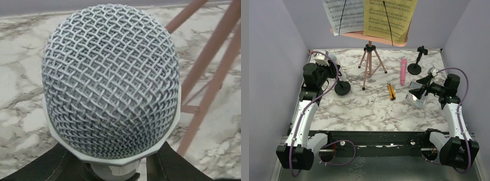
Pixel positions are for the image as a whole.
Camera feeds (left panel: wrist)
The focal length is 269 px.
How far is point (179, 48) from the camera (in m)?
0.608
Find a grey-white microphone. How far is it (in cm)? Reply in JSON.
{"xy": [109, 77], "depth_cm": 7.9}
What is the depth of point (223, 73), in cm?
30.9
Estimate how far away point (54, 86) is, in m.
0.082
